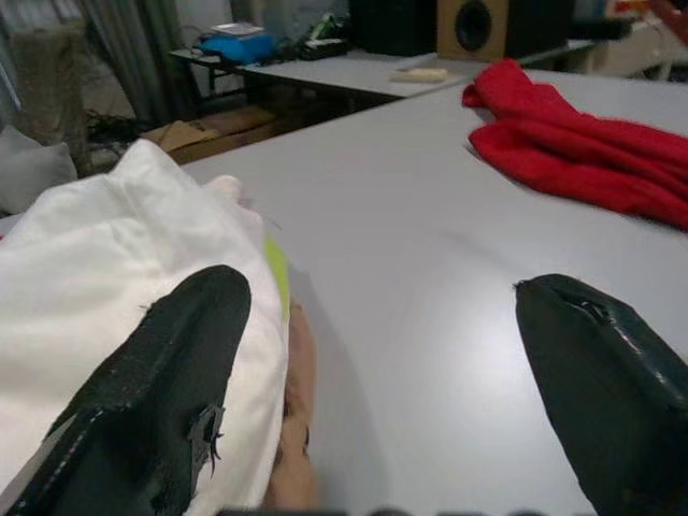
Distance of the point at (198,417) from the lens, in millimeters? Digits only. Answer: 72
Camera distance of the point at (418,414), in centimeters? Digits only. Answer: 21.1
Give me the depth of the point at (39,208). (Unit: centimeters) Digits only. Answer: 18.3
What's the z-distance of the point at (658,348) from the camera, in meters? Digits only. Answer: 0.067
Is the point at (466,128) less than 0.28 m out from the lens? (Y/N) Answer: N.
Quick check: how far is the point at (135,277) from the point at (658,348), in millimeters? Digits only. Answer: 176
